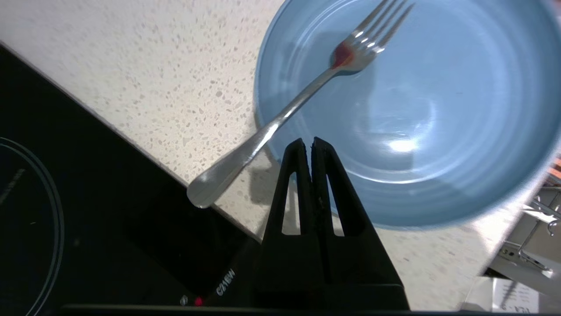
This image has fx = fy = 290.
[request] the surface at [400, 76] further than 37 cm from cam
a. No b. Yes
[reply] a.
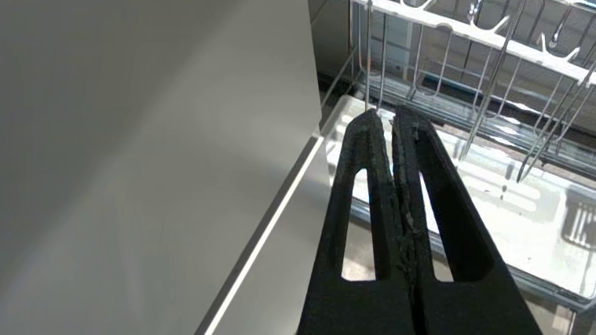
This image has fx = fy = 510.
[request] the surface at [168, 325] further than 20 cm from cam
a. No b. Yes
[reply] b.
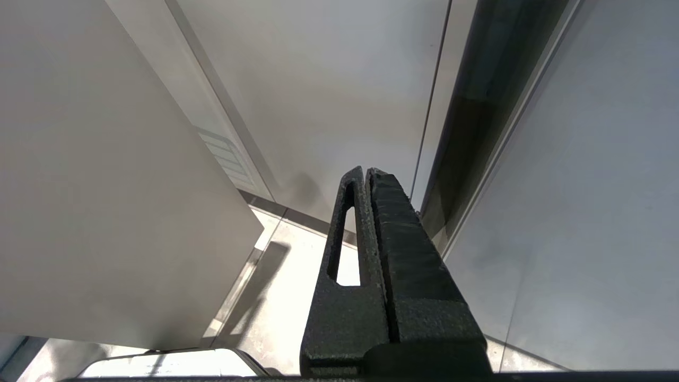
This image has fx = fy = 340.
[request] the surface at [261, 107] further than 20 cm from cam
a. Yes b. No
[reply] a.
